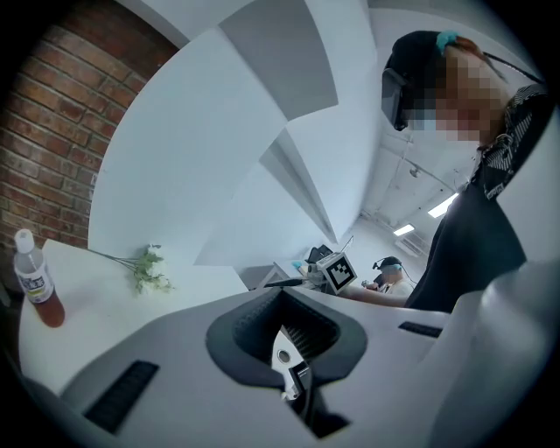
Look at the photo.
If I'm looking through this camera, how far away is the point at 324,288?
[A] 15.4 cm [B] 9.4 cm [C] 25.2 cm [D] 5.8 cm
[C]
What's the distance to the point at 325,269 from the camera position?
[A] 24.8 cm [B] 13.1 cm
[A]
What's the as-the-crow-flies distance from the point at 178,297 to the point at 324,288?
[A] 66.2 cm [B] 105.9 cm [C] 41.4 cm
[C]
